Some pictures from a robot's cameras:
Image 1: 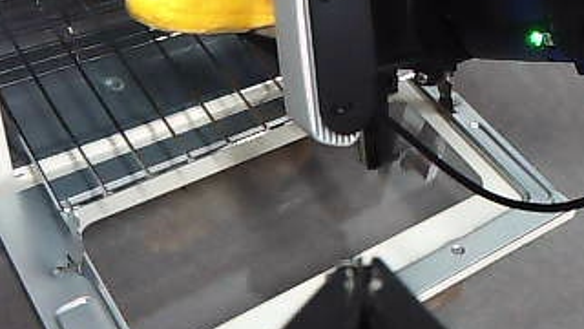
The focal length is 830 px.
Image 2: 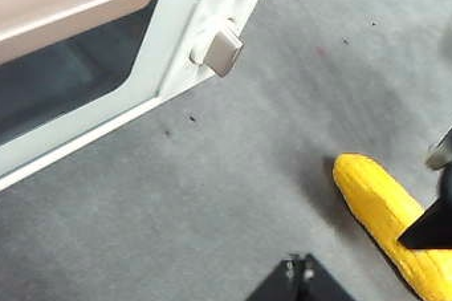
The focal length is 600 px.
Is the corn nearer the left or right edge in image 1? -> left
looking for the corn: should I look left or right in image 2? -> right
